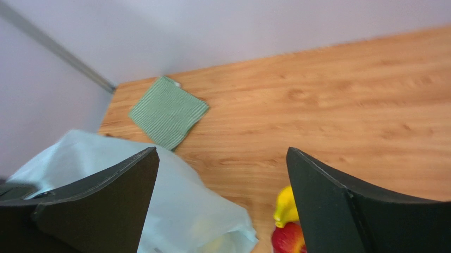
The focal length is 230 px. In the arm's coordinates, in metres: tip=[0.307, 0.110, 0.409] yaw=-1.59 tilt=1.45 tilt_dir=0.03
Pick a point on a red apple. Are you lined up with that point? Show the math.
Red apple: at (287, 238)
Where the gripper would land if lowered straight down: (299, 229)
Error right in the picture ≈ -0.015 m
Error up in the picture ≈ -0.022 m
Picture right, in the arm's axes = (cos(yaw), sin(yaw)) = (cos(-1.59), sin(-1.59)) = (-0.019, -1.000)
Picture up, in the arm's axes = (-sin(yaw), cos(yaw)) = (1.000, -0.019)
Move = error right × picture right + error up × picture up = -0.015 × (-0.019, -1.000) + (-0.022) × (1.000, -0.019) = (-0.022, 0.015) m
Target = tip + move = (0.307, 0.110) + (-0.022, 0.015) = (0.285, 0.125) m
Length of the move = √((-0.022)² + 0.015²) = 0.027 m
Lined up (within 0.02 m)? 0.027 ≥ 0.02, so no
